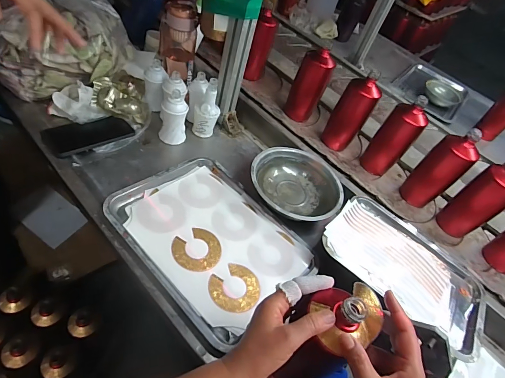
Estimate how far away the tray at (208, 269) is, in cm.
59.0
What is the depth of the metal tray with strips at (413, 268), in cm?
61.0
